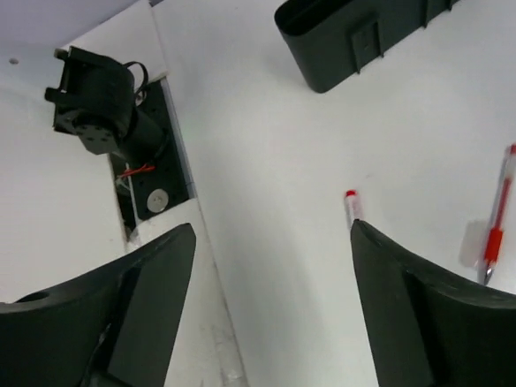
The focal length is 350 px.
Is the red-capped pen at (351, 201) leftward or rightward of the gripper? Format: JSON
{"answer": "right"}

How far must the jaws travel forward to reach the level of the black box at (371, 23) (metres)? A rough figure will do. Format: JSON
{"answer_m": 0.26}

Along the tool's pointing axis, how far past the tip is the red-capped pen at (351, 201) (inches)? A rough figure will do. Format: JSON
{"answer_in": 5}

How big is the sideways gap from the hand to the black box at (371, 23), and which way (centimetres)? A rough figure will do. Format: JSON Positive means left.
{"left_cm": -9}

